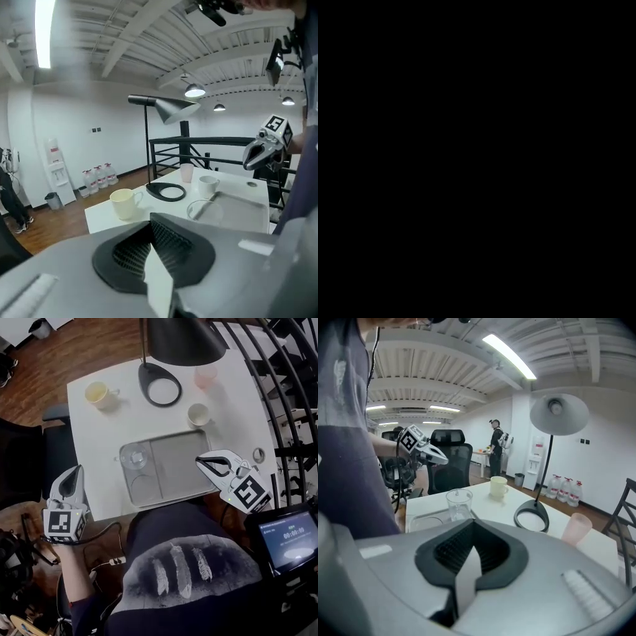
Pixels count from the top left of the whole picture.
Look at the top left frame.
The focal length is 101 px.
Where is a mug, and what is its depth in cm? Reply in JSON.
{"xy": [123, 203], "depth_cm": 32.4}
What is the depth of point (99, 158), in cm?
227.1
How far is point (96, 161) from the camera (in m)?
2.24
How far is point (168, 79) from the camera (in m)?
2.27
